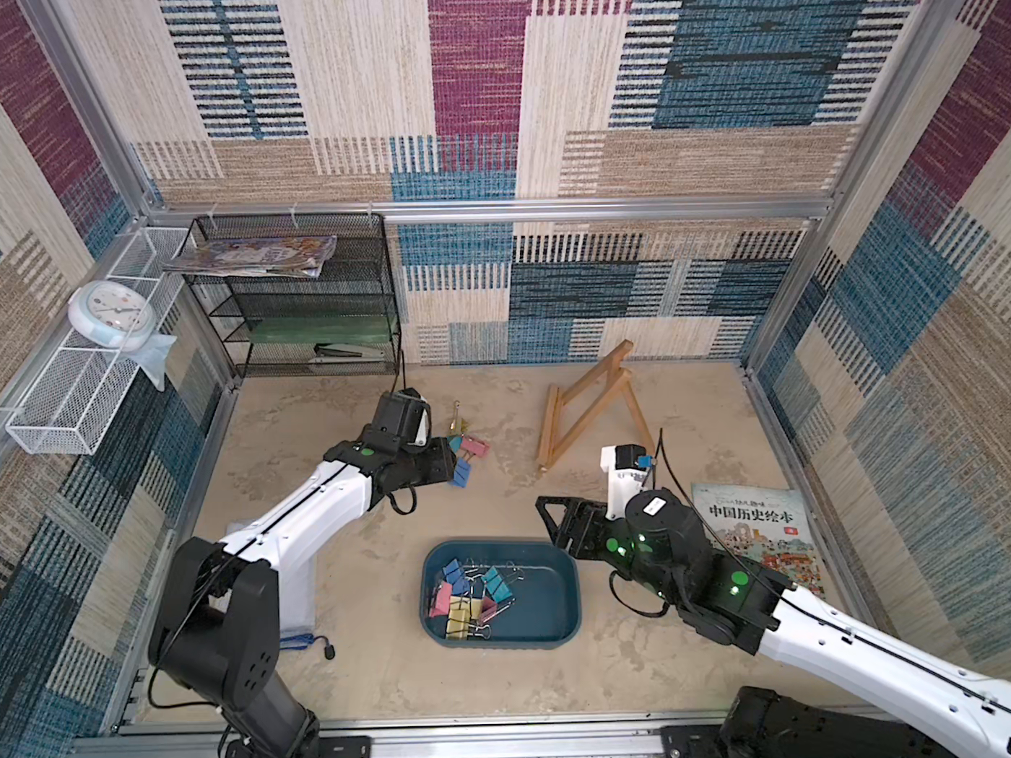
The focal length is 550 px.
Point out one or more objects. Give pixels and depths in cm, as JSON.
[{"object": "wooden easel stand", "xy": [548, 449], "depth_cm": 102.6}]
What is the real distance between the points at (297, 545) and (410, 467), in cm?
25.2
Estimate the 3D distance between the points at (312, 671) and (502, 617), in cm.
30.2
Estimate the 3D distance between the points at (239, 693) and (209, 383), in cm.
88.4
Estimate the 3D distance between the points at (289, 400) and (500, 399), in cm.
45.4
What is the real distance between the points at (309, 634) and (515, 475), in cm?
45.2
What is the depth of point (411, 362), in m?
1.247
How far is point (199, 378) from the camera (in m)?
1.149
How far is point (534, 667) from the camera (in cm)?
83.1
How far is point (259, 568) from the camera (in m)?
0.465
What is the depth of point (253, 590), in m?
0.447
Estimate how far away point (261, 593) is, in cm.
44.6
